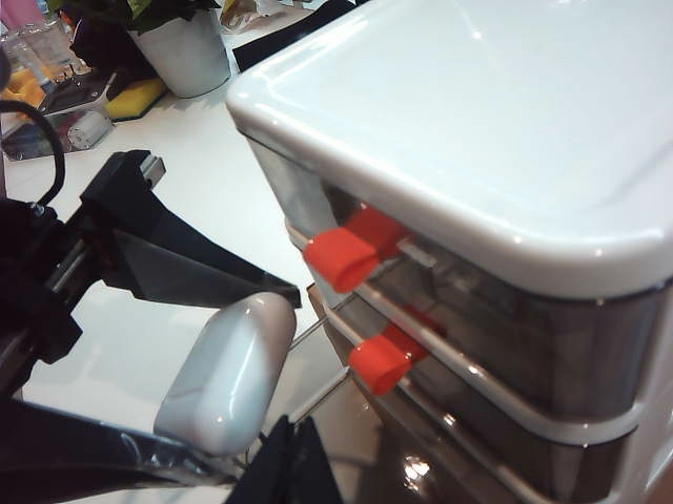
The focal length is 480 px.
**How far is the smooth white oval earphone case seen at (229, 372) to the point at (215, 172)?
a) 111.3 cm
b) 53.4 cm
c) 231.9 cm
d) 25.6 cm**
b) 53.4 cm

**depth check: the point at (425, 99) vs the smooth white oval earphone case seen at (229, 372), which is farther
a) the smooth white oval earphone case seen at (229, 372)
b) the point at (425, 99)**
a) the smooth white oval earphone case seen at (229, 372)

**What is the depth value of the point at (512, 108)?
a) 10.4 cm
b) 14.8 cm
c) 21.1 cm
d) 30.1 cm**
a) 10.4 cm

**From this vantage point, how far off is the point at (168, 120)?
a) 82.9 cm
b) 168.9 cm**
a) 82.9 cm

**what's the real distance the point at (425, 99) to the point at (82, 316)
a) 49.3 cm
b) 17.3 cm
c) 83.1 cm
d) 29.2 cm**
a) 49.3 cm

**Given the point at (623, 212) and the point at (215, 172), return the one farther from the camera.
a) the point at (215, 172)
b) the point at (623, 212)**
a) the point at (215, 172)

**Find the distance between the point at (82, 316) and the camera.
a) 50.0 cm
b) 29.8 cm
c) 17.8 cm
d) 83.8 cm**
a) 50.0 cm

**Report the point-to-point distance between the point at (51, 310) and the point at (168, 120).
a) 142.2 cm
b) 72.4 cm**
b) 72.4 cm

